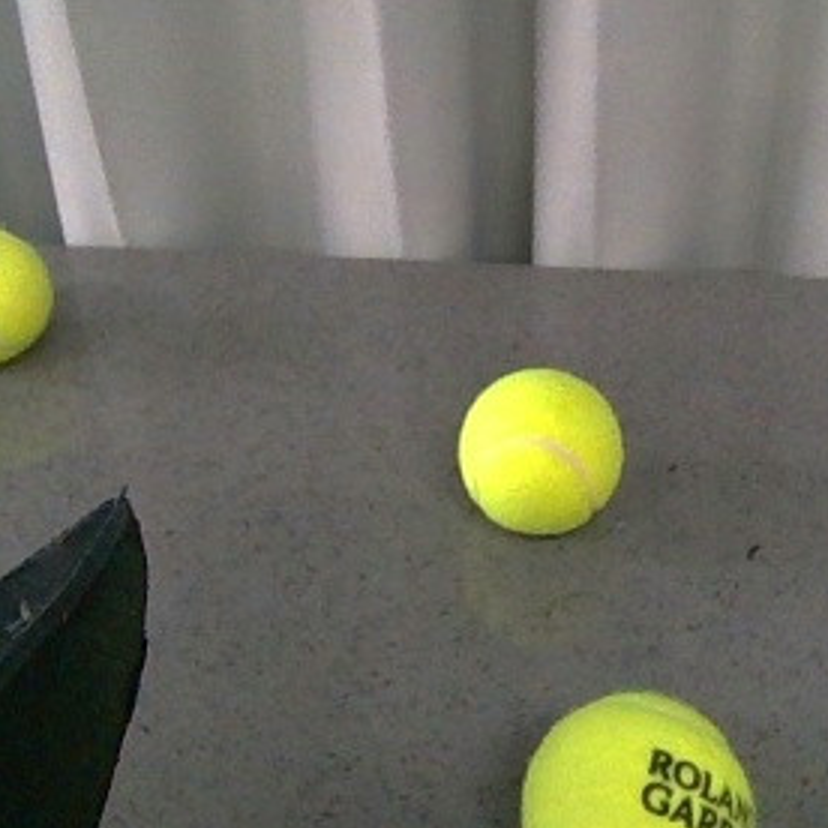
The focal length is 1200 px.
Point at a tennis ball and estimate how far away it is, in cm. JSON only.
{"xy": [634, 811], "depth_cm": 32.1}
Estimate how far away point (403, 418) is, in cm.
56.5
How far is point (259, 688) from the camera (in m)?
0.429
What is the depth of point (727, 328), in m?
0.636
